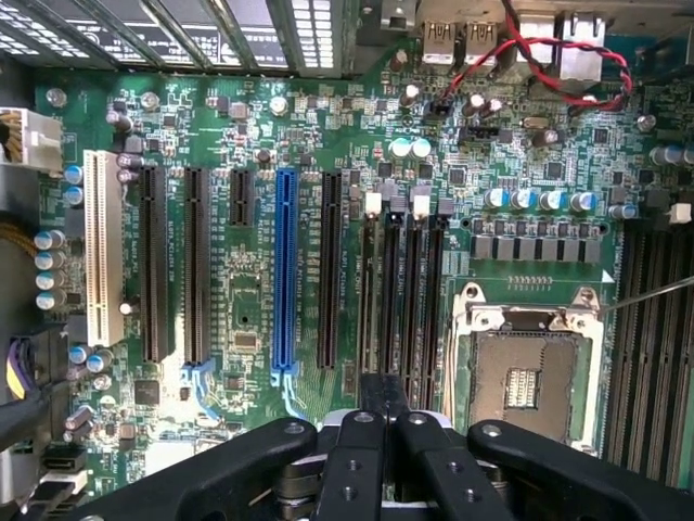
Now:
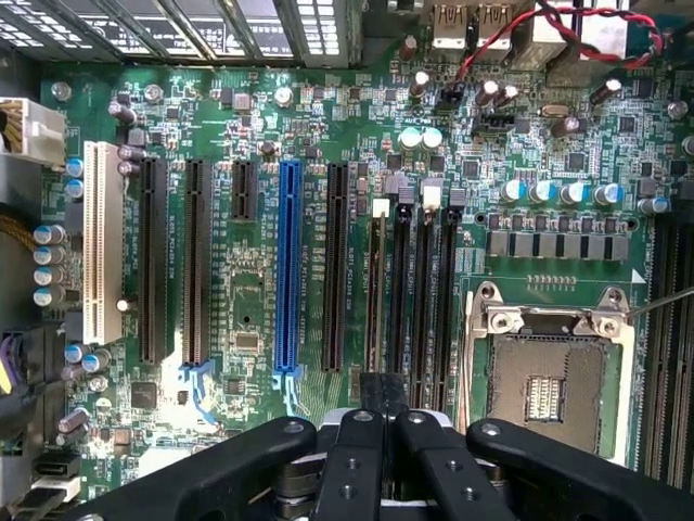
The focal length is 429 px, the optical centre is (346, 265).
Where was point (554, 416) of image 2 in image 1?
[530, 404]
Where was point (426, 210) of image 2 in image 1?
[416, 216]
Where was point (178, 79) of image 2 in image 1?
[174, 87]
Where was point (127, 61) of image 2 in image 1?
[122, 68]
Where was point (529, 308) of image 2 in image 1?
[510, 307]
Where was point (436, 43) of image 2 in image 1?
[425, 58]
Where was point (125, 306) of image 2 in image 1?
[128, 309]
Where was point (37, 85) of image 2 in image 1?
[31, 90]
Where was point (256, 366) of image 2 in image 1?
[254, 363]
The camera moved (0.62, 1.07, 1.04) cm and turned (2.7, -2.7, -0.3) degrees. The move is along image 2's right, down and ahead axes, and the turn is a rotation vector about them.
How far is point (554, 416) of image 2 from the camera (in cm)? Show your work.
Match in image 1: (530, 404)
Lens distortion: small
Corrected for the turn = (530, 404) rotated by (-2.7, 2.7, 0.3) degrees = (557, 431)
Disparity in y = 431 - 416 = 15 px
Pixels from centre = 431 - 265 = 166 px
Depth = (focal length * move down - pixels from centre * move ahead) / disparity = (429 * 1.07 - 166 * 1.04) / 15 = (459.03 - 172.64) / 15 = 286.39 / 15 = 19.1 cm
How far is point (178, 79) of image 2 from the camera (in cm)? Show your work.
Match in image 1: (174, 87)
Lens distortion: small
Corrected for the turn = (174, 87) rotated by (-2.7, 2.7, 0.3) degrees = (201, 112)
Disparity in y = 112 - 79 = 33 px
Pixels from centre = 112 - 265 = -153 px
Depth = (focal length * move down - pixels from centre * move ahead) / disparity = (429 * 1.07 - (-153) * 1.04) / 33 = (459.03 - (-159.12)) / 33 = 618.15 / 33 = 18.7 cm
